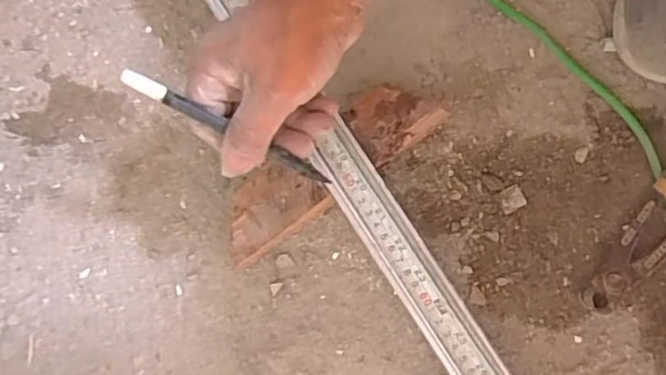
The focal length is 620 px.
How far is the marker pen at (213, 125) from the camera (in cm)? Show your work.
Opposite edges: (121, 74), (329, 180)
True span across the view ≈ 13.9 cm
Span in the image = √((329 - 121)² + (180 - 74)²) = 233 px
Depth = focal length × true span / span in the image = 620 × 13.9 / 233 = 37.0 cm
